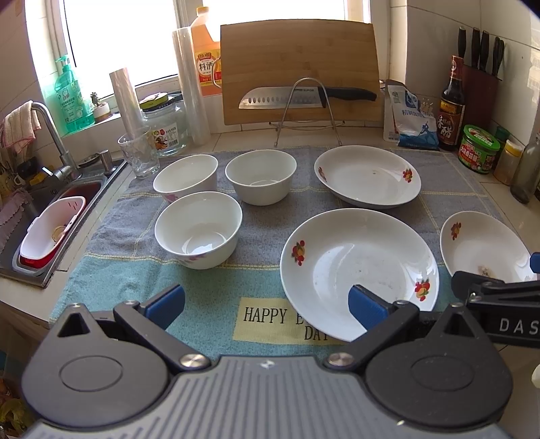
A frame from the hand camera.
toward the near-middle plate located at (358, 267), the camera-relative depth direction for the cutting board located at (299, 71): closer
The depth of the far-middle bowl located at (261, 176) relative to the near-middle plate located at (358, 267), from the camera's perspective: farther.
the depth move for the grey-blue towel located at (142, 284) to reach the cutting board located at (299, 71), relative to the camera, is farther
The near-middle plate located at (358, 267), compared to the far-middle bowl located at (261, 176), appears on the right side in the image.
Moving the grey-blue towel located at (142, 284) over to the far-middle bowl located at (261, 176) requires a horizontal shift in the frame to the right.
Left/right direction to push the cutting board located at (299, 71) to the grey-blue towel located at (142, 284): left.
